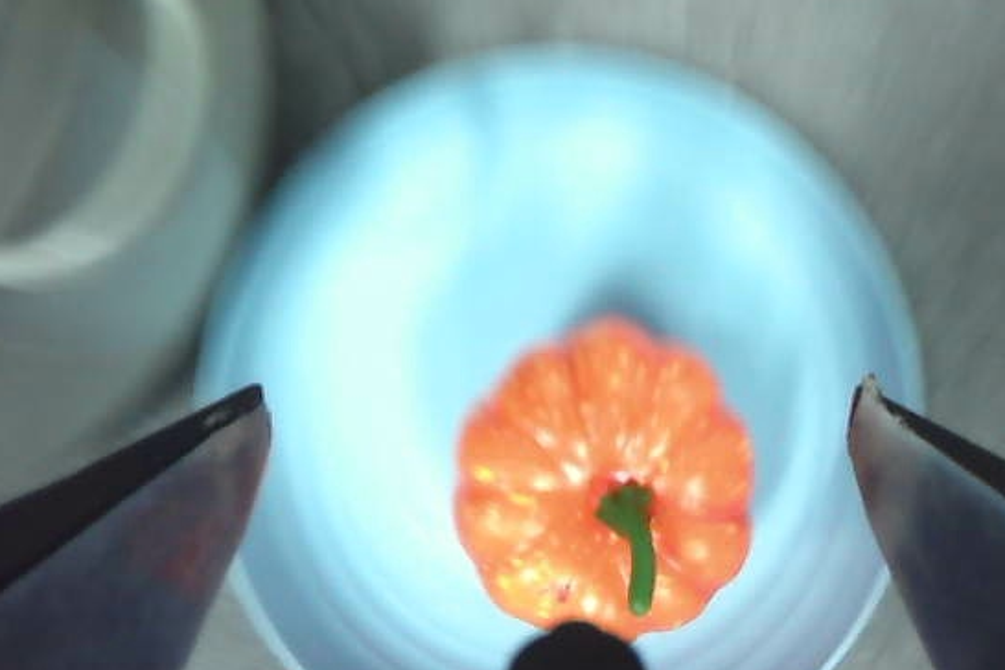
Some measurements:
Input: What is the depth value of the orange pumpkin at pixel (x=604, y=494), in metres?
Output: About 0.198 metres
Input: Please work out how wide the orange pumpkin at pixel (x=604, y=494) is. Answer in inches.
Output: About 2.9 inches
